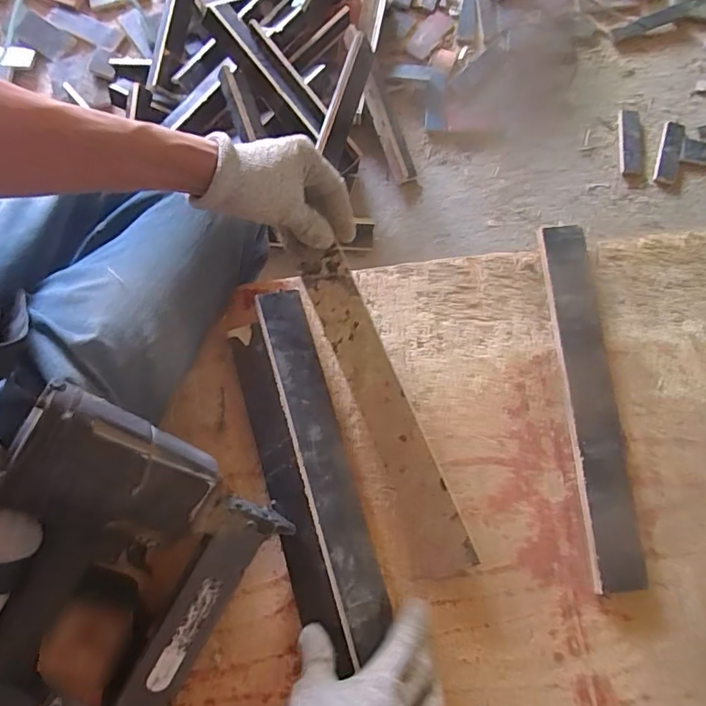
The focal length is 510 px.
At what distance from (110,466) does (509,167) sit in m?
1.244

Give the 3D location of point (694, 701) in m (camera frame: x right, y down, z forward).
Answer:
(0.312, 0.318, 0.463)

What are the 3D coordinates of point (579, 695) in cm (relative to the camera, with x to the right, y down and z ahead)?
(20.7, 31.4, 46.4)

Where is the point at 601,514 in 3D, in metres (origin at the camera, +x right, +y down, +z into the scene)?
(0.240, 0.156, 0.488)

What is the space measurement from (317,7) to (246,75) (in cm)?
31.7

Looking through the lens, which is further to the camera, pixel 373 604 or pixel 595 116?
pixel 595 116

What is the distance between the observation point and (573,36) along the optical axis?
4.500 feet

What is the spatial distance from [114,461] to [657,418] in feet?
1.677

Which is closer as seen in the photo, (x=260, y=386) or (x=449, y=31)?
(x=260, y=386)

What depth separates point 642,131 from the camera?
1.311 m

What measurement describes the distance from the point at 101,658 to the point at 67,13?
162.5 centimetres

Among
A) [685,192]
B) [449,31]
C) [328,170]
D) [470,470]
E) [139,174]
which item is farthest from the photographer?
[449,31]

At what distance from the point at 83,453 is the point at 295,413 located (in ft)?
0.630

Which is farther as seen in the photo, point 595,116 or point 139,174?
point 595,116

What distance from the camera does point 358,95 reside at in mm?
1294

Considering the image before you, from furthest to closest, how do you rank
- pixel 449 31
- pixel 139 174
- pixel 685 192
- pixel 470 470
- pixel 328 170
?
1. pixel 449 31
2. pixel 685 192
3. pixel 470 470
4. pixel 328 170
5. pixel 139 174

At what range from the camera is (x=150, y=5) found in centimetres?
143.3

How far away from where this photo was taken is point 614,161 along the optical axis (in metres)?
1.300

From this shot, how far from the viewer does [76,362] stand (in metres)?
0.434

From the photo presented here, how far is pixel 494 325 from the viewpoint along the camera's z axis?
21.62 inches

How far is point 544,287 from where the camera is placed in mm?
556

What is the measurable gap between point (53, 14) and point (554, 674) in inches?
72.07

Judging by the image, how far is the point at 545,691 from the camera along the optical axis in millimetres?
464
